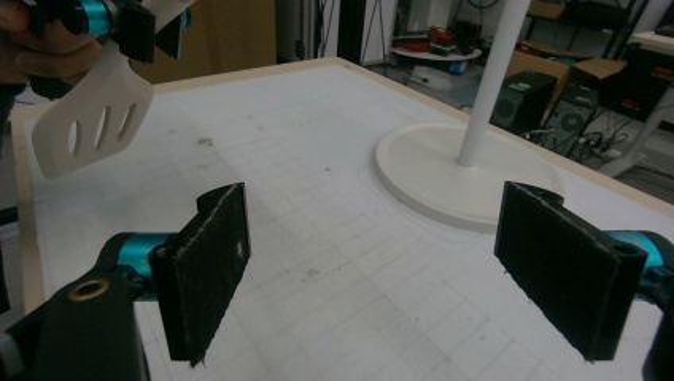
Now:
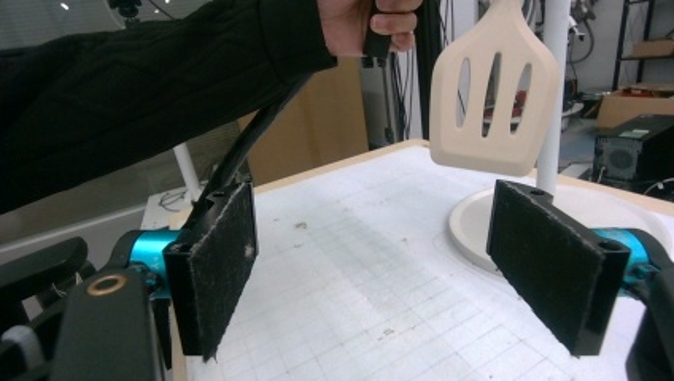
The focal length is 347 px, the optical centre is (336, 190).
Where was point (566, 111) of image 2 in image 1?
[467, 55]
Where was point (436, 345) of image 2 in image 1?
[363, 287]
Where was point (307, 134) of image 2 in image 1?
[207, 31]
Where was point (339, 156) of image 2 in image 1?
[243, 64]
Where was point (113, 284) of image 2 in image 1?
on the gripper
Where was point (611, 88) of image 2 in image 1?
hidden
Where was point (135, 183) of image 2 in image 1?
out of view
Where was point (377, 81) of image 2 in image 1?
out of view
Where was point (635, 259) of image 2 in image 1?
on the gripper
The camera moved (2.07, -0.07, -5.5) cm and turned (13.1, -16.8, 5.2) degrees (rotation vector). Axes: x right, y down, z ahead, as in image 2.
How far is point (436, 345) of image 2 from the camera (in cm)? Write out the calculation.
Same point in image 1: (363, 287)
Lens distortion: small
With the camera's turn undone = (363, 287) rotated by (-13.1, 16.8, -5.2) degrees = (495, 384)
Parallax in x = 495 - 436 = 59 px
Pixels from centre = 495 - 336 = 159 px
Depth = (focal length * move right - pixels from centre * move ahead) / parallax = (347 * 2.07 - 159 * (-5.5)) / 59 = (718.29 - (-874.5)) / 59 = 1592.79 / 59 = 27.0 cm
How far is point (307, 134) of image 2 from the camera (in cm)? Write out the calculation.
Same point in image 1: (207, 31)
Lens distortion: small
With the camera's turn undone = (207, 31) rotated by (-13.1, 16.8, -5.2) degrees = (311, 132)
Parallax in x = 311 - 307 = 4 px, too small to triangulate
Depth: about 201.1 cm
